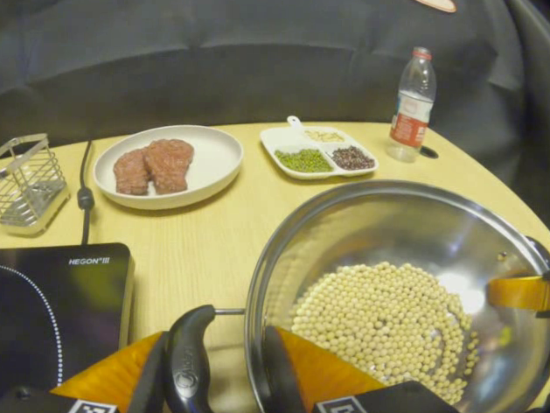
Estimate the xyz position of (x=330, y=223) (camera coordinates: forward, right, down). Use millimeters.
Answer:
(222, 46, 15)

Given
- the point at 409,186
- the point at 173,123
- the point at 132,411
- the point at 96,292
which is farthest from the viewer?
the point at 173,123

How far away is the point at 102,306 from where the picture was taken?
0.508 feet

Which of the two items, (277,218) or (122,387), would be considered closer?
(122,387)

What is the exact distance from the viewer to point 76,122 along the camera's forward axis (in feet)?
1.45

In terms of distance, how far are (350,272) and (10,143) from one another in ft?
1.54

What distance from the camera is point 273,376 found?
102 mm

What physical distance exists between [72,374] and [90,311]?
56mm

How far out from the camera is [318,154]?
442 mm

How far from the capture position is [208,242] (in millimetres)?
294

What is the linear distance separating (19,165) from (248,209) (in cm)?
29.1

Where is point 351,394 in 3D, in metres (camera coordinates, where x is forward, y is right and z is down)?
(0.079, 0.034, 0.077)

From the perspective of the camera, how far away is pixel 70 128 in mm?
444

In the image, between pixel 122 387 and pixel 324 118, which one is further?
pixel 324 118

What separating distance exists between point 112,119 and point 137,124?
0.06m

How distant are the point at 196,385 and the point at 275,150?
0.40 m

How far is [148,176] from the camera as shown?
367mm

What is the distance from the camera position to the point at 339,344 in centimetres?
18.2

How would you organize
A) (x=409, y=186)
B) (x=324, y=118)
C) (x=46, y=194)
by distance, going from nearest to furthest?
(x=409, y=186)
(x=46, y=194)
(x=324, y=118)

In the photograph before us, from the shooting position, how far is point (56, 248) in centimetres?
18.6

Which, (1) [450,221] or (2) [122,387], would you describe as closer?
(2) [122,387]

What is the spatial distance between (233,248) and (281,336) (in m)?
0.17

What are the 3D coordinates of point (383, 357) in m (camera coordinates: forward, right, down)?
(0.173, 0.091, 0.126)
